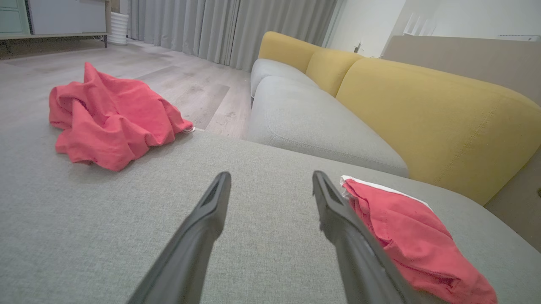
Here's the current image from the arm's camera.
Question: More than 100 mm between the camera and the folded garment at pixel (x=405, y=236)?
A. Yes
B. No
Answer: A

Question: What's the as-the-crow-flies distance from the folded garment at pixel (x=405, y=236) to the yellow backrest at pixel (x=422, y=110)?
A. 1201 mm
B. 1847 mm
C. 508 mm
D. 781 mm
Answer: D

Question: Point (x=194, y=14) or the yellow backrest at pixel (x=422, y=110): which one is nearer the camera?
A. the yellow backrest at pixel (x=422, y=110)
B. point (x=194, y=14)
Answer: A

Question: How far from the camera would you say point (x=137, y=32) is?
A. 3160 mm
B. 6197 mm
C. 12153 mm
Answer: A

